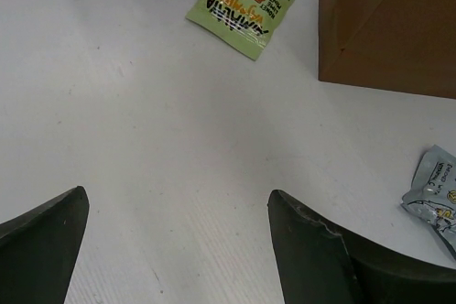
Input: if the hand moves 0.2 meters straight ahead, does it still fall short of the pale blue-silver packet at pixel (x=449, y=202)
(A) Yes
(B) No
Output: (B)
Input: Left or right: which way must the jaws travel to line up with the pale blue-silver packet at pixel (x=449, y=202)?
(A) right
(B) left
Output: (A)
